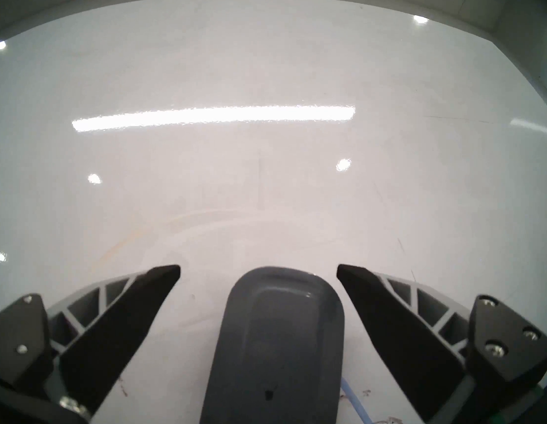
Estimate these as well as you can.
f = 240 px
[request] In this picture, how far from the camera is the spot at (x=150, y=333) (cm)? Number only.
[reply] 12.3
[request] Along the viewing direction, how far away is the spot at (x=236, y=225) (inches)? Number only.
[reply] 6.2
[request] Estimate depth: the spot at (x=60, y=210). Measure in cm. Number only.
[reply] 14.7
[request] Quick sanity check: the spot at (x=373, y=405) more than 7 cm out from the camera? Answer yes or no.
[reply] Yes.
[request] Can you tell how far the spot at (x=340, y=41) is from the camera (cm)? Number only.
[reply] 28.7
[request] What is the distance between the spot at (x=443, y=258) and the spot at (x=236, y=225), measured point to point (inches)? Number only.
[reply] 5.8
